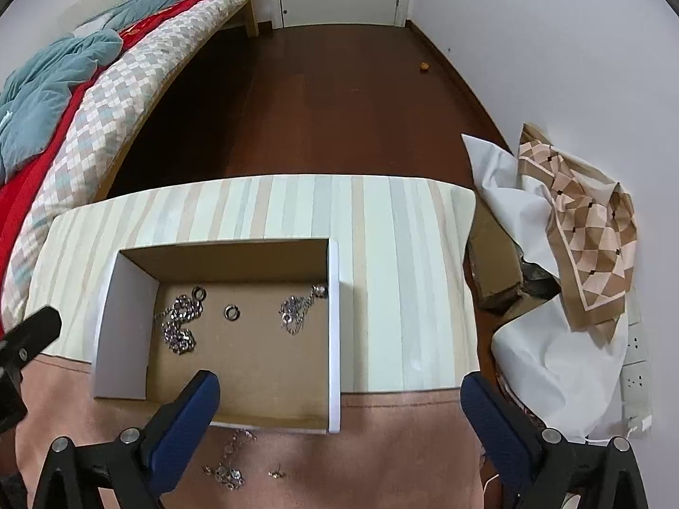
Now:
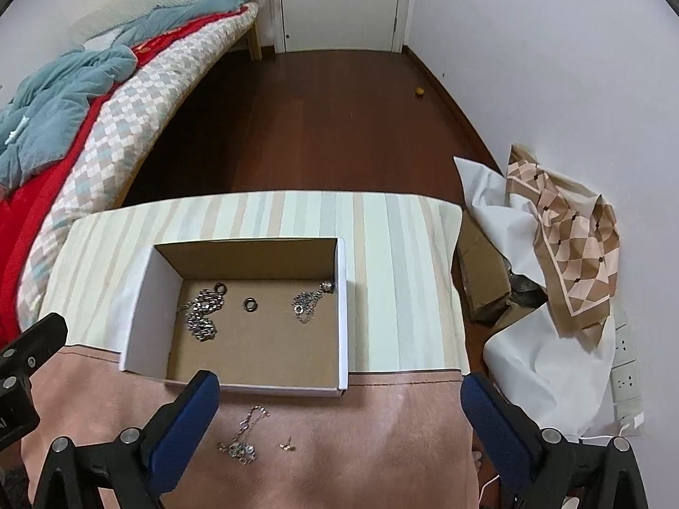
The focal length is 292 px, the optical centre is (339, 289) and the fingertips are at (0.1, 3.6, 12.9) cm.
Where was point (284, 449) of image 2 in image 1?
[273, 477]
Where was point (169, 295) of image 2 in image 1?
[143, 302]
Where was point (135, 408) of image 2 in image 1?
[119, 423]
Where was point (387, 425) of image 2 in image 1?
[387, 451]
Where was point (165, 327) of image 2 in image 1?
[140, 339]
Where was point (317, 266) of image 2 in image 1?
[308, 268]
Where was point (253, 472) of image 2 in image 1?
[241, 497]
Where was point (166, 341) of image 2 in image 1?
[142, 353]
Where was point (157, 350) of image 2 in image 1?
[132, 365]
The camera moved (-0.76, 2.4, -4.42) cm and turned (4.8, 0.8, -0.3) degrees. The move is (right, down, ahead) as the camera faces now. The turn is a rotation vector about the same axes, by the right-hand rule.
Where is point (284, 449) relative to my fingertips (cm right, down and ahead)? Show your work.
Same point in image 1: (273, 477)
Lens distortion: too large to triangulate
Depth: about 22.6 cm
Right of the camera: about -4.9 cm
Down from the camera: about 14.2 cm
From the fingertips = (right, down, depth) - fingertips = (-4.9, 14.2, 22.6) - (0.1, 3.6, 12.9) = (-5.0, 10.6, 9.7) cm
Would the fingertips close on that exact spot? no
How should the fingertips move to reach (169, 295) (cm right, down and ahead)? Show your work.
Same point in image 1: (143, 302)
Lens distortion: too large to triangulate
Depth: about 26.1 cm
Right of the camera: about -17.4 cm
Down from the camera: about 0.6 cm
From the fingertips = (right, down, depth) - fingertips = (-17.4, 0.6, 26.1) - (0.1, 3.6, 12.9) = (-17.5, -3.0, 13.2) cm
Would the fingertips close on that exact spot? no
